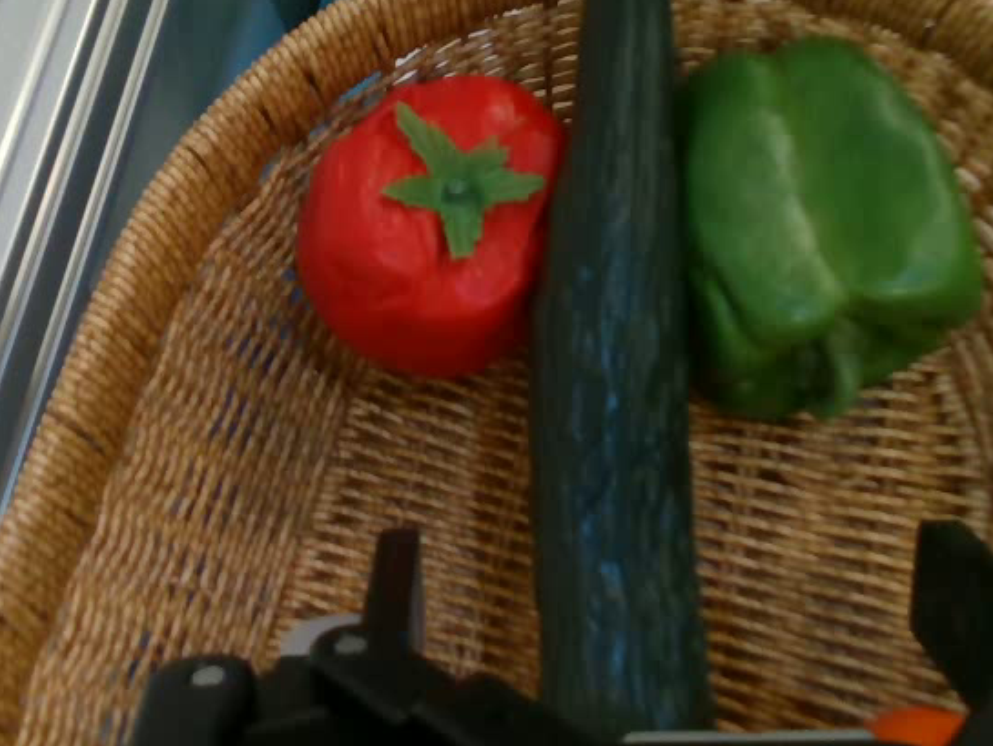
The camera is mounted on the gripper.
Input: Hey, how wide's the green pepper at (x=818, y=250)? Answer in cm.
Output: About 6 cm, judging by the image.
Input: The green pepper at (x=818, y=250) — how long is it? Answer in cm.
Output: I'd say 9 cm.
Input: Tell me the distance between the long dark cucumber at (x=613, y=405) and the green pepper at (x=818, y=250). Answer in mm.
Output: That's roughly 59 mm.
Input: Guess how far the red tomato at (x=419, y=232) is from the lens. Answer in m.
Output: Maybe 0.25 m.
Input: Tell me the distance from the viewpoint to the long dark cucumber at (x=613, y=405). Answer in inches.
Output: I'd say 9 in.
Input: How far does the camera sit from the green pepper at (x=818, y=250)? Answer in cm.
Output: About 24 cm.
